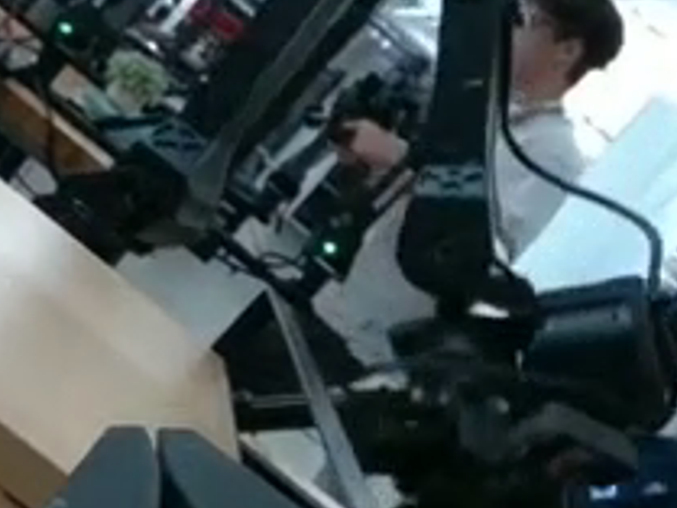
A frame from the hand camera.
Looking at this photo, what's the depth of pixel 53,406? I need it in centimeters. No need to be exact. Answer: 25 centimeters
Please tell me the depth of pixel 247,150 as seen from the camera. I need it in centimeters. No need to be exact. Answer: 75 centimeters
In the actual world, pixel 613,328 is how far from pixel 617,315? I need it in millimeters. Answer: 10 millimeters
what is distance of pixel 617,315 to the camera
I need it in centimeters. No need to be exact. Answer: 68 centimeters
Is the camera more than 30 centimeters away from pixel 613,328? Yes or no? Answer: Yes
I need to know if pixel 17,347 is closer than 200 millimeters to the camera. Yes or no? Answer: No
